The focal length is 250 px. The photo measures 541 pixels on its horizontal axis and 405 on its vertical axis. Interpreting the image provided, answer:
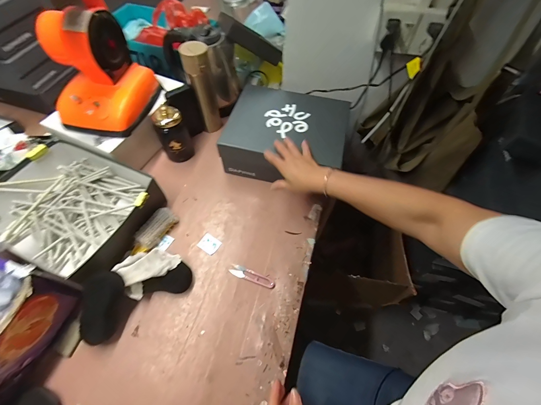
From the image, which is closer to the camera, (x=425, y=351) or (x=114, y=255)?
(x=114, y=255)

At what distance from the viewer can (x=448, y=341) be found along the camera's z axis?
3.491ft

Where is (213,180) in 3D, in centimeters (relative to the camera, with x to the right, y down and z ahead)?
(-15.8, -6.2, 69.9)

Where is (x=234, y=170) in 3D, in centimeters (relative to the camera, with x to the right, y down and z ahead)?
(-9.6, -8.5, 68.6)

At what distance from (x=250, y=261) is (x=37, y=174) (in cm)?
57.6

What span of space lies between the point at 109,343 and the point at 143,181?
13.66 inches

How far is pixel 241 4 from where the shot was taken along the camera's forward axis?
2.866 feet

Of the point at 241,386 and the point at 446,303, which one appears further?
the point at 446,303

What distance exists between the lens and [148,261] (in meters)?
0.53

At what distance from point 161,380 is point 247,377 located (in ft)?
0.51

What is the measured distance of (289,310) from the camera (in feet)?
1.71

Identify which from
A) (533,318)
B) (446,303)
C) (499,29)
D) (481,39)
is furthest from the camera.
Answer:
(446,303)

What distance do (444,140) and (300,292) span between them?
53.2cm

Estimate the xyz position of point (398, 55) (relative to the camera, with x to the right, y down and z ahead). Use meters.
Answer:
(0.307, -0.354, 0.613)

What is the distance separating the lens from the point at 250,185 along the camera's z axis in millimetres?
692

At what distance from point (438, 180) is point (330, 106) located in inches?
14.59

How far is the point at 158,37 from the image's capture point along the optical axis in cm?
78.7

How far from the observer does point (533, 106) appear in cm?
58.4

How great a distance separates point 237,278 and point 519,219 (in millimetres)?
469

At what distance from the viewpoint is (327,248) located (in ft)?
4.40

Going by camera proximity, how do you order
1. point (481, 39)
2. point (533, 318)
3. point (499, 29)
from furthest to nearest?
point (481, 39), point (499, 29), point (533, 318)

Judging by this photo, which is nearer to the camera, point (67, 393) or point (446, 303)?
point (67, 393)

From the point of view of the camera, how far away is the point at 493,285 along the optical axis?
0.900 ft
